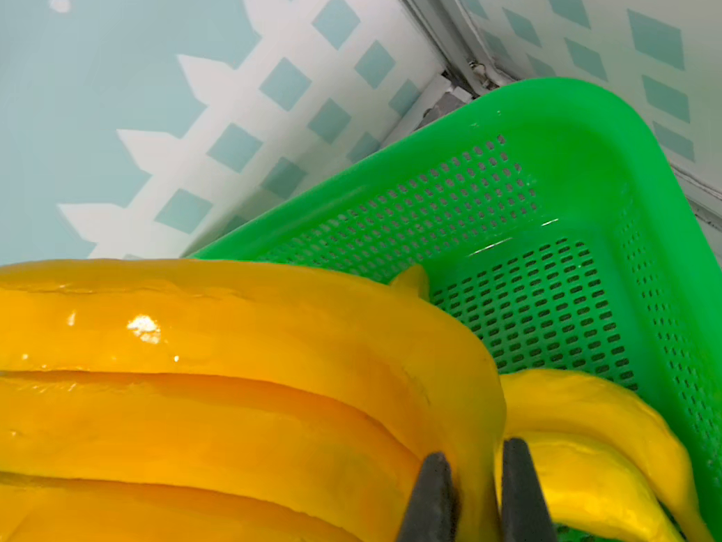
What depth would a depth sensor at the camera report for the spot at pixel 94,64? 33.0cm
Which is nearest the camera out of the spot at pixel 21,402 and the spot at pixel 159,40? the spot at pixel 21,402
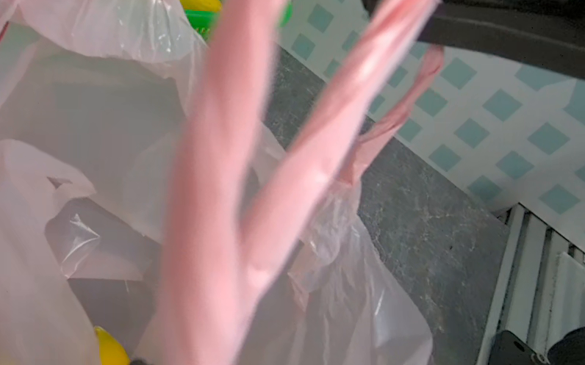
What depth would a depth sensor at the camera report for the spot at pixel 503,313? 59.7cm
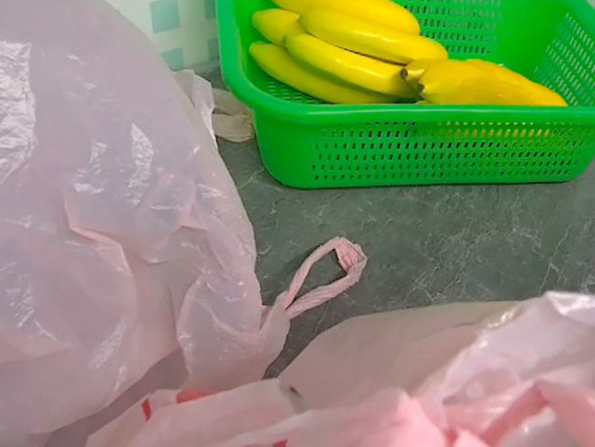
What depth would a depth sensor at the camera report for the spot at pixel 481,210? 53.6cm
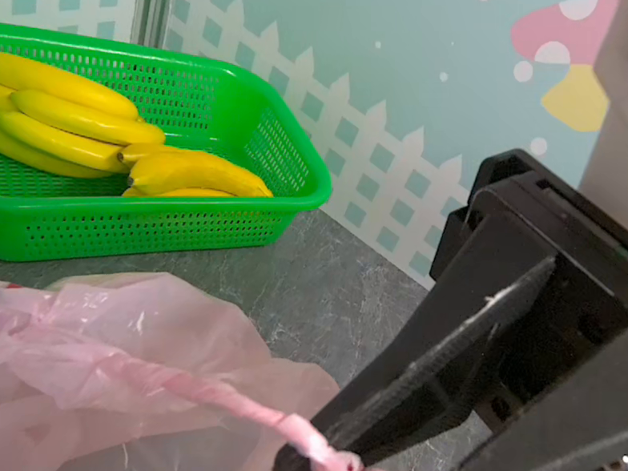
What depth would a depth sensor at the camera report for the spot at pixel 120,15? 83.1cm
